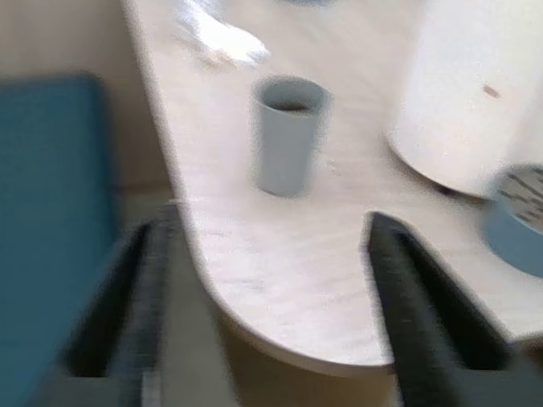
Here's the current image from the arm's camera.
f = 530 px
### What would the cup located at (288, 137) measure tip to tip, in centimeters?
13.1 centimeters.

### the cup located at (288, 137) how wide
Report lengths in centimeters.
6.6 centimeters.

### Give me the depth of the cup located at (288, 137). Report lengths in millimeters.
544 millimeters.

